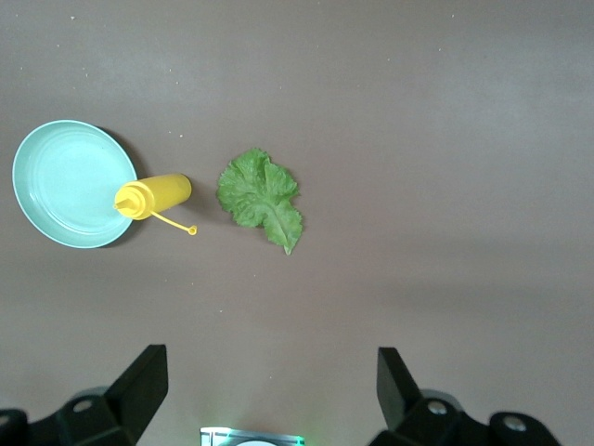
Give the coordinates of the green lettuce leaf relative to where the fingertips meet when the gripper is closed, in centimeters, camera axes x right, y down, z forward.
[-5.5, -11.1, 38.9]

If the gripper's fingertips are the origin and the axes are the camera's (x right, y down, z forward), what are the yellow squeeze bottle's coordinates in centimeters?
[-17.6, -9.0, 26.0]

